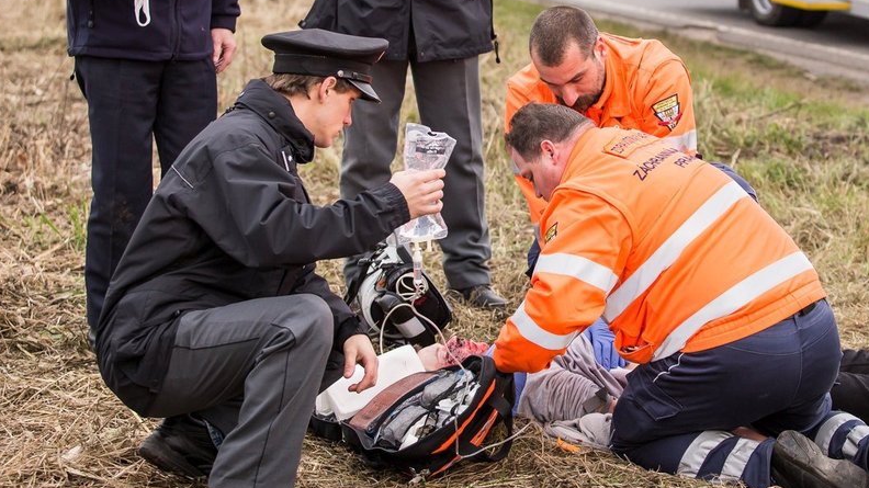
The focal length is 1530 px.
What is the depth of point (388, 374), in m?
4.76
